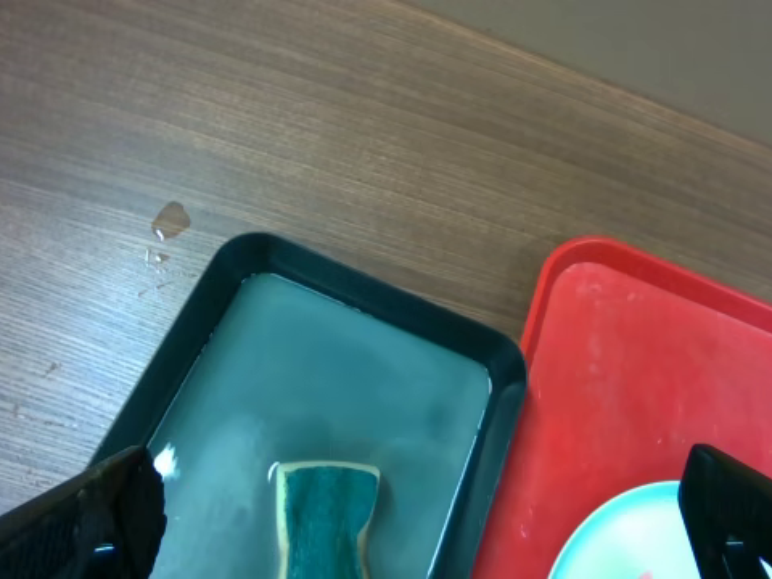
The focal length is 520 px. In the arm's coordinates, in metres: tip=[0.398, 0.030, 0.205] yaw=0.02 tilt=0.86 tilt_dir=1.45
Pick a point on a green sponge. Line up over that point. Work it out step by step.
Green sponge: at (327, 489)
Where the gripper would land: (355, 495)
Offset right in the image ~ -0.015 m
Offset up in the image ~ 0.002 m
Image right, in the arm's axes = (cos(yaw), sin(yaw)) = (cos(0.02), sin(0.02)) = (1.000, 0.020)
Image up, in the arm's axes = (-sin(yaw), cos(yaw)) = (-0.020, 1.000)
Move = offset right * image right + offset up * image up = -0.015 * (1.000, 0.020) + 0.002 * (-0.020, 1.000) = (-0.015, 0.002) m
New position = tip + move = (0.398, 0.030) + (-0.015, 0.002) = (0.383, 0.032) m
Distance to move = sqrt((-0.015)**2 + 0.002**2) = 0.015 m
Lined up before the move (within 0.02 m)? 0.015 < 0.02, so yes
